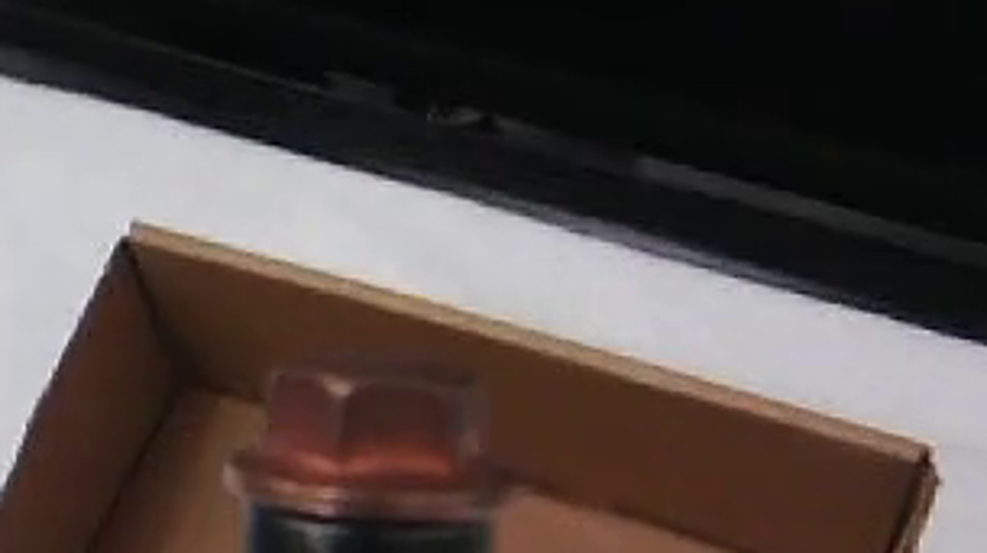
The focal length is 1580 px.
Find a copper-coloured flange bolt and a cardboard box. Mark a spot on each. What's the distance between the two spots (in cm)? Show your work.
Copper-coloured flange bolt: pixel (364, 441), depth ≈ 10.4 cm
Cardboard box: pixel (700, 538), depth ≈ 29.5 cm
Offset across the image ≈ 7.0 cm
Depth offset = 29.5 - 10.4 = 19.1 cm
Distance = sqrt(offset across the image^2 + depth offset^2) = sqrt(7.0^2 + 19.1^2) = 20.3 cm
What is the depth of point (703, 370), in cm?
31.4
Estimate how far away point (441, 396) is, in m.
0.106
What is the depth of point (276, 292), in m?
0.282
